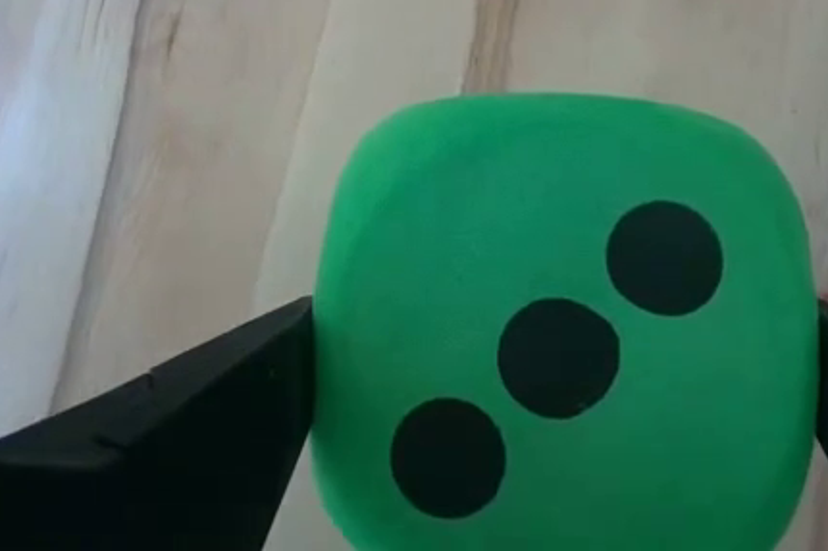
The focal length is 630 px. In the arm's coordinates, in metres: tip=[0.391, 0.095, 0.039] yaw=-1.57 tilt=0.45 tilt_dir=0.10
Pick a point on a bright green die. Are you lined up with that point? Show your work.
Bright green die: at (559, 320)
Spot straight below the gripper: (559, 318)
Error right in the picture: about -0.001 m
Error up in the picture: about 0.001 m
Picture right, in the arm's axes = (cos(yaw), sin(yaw)) = (cos(-1.57), sin(-1.57)) = (0.001, -1.000)
Picture up, in the arm's axes = (-sin(yaw), cos(yaw)) = (1.000, 0.001)
Move = error right * picture right + error up * picture up = -0.001 * (0.001, -1.000) + 0.001 * (1.000, 0.001) = (0.001, 0.001) m
Goal = tip + move = (0.391, 0.095) + (0.001, 0.001) = (0.392, 0.096) m
Distance to move = sqrt(0.001^2 + 0.001^2) = 0.001 m
Lined up (within 0.02 m)? 0.001 < 0.02, so yes
